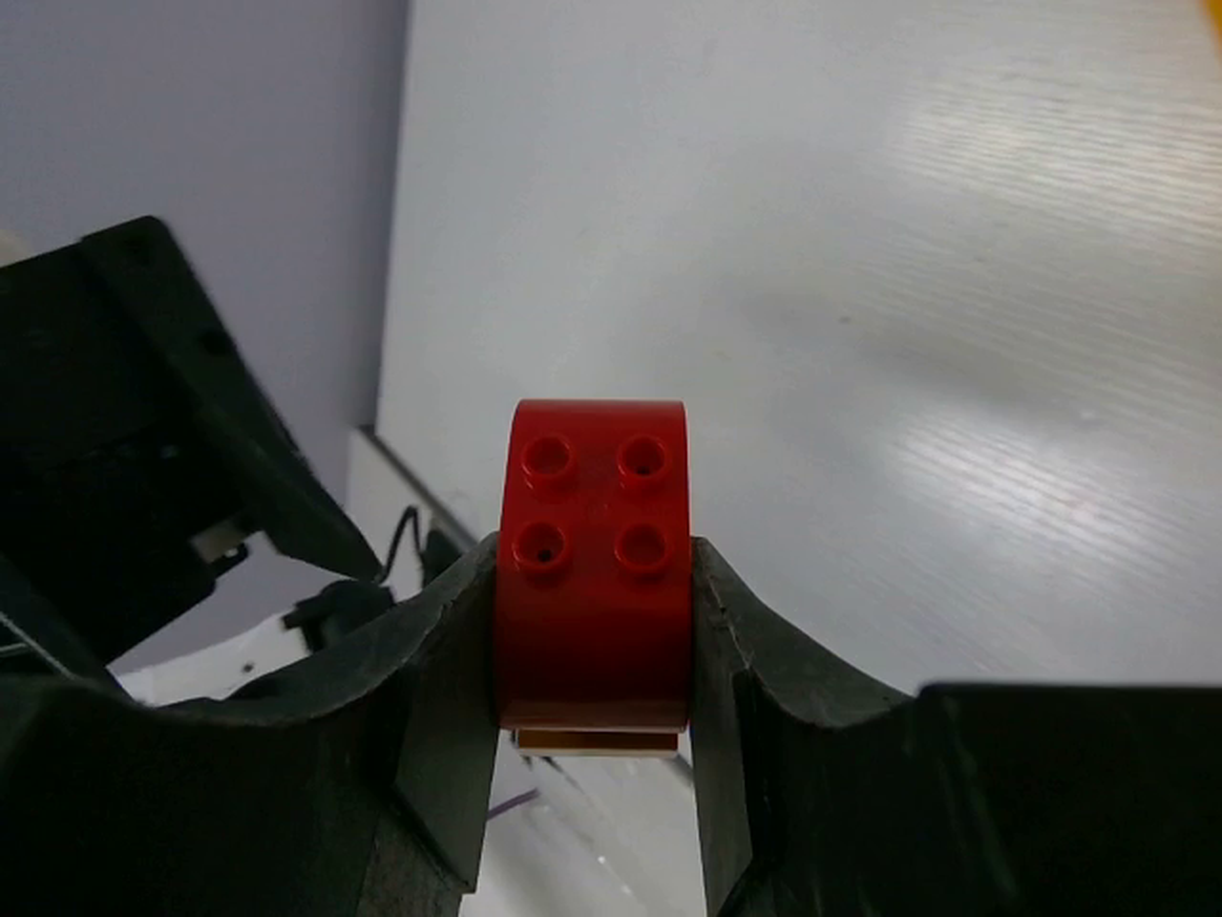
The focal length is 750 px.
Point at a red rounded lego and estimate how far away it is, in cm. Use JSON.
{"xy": [592, 554], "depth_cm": 12.1}
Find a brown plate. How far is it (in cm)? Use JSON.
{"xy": [596, 740], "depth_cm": 13.4}
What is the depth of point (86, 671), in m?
0.150
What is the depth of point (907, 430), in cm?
31.7
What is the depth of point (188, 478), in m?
0.212
